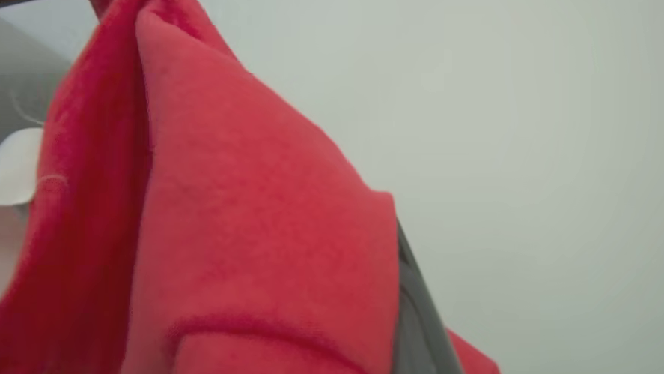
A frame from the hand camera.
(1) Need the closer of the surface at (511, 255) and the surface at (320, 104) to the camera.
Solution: The surface at (511, 255).
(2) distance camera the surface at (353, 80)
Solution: Approx. 56.6 centimetres.
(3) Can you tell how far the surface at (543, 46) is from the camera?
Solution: Approx. 40.1 centimetres.
